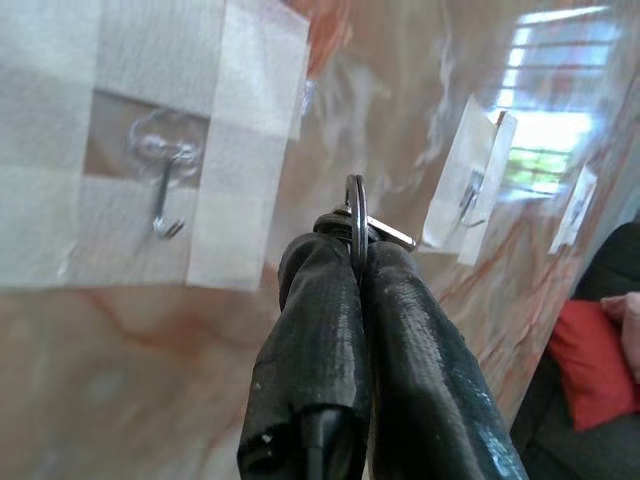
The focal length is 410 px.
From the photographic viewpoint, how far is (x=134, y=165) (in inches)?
4.57

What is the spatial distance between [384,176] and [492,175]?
0.361ft

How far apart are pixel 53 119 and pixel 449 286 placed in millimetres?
247

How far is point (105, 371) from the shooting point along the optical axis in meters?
0.13

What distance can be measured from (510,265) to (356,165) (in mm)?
238

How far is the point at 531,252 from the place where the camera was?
0.38 meters

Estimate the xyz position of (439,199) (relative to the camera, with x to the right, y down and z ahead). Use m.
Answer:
(0.069, -0.022, 0.232)

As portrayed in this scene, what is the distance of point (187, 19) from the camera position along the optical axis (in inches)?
4.40

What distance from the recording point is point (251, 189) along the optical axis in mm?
145

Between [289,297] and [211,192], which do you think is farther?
[211,192]

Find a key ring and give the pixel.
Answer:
[356,215]

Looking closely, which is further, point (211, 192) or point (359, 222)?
point (211, 192)

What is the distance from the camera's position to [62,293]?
114mm

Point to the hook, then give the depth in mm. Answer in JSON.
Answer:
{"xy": [165, 194], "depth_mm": 125}

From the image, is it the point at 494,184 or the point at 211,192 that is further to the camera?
the point at 494,184

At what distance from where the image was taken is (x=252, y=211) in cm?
14.8

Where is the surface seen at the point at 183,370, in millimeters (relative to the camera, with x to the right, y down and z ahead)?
(-51, 50, 152)

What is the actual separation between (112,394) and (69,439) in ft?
0.06

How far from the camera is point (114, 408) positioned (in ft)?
0.45
